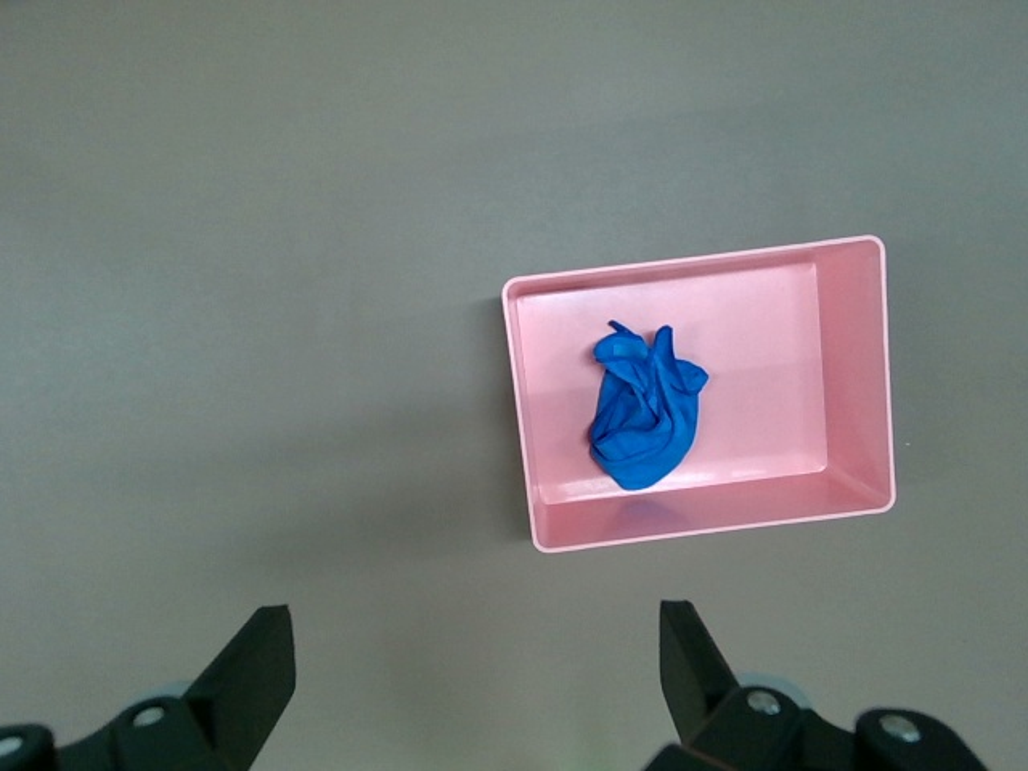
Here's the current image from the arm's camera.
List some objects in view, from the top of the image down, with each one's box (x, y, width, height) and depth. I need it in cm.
- pink plastic bin: [503, 236, 392, 317], 63.0 cm
- blue cloth: [589, 321, 119, 169], 58.9 cm

